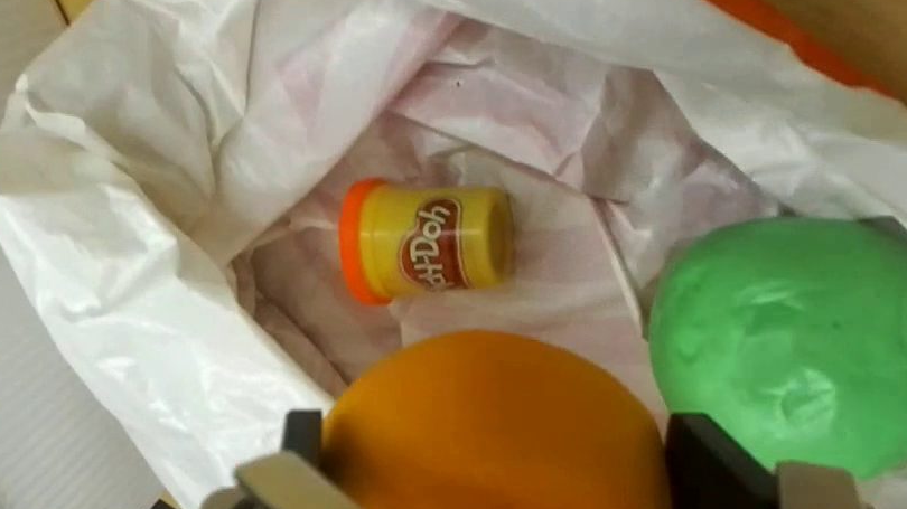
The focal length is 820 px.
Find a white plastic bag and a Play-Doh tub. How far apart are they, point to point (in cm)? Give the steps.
White plastic bag: pixel (129, 265), depth ≈ 24.3 cm
Play-Doh tub: pixel (430, 241), depth ≈ 29.5 cm
Gap in the image plane ≈ 9.5 cm
Depth gap = 29.5 - 24.3 = 5.2 cm
Distance = √(gap in the image plane² + depth gap²) = √(9.5² + 5.2²) = 10.8 cm
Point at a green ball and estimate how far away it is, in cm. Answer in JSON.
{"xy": [802, 343], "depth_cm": 21.0}
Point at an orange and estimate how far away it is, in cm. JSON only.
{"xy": [506, 490], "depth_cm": 13.3}
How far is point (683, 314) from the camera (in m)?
0.233
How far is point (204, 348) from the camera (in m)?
0.247
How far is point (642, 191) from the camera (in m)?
0.272
